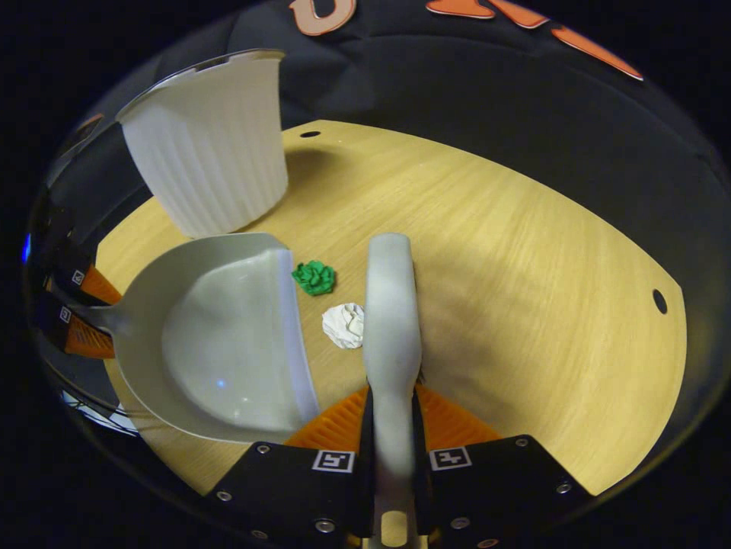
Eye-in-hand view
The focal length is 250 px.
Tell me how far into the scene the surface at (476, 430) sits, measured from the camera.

approx. 3.2 in

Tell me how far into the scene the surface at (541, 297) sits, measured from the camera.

approx. 7.6 in

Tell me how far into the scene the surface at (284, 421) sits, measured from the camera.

approx. 5.6 in

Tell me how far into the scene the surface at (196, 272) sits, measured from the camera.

approx. 8.5 in

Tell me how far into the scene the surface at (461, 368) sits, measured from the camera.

approx. 6.4 in

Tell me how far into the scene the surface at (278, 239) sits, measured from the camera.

approx. 10.0 in

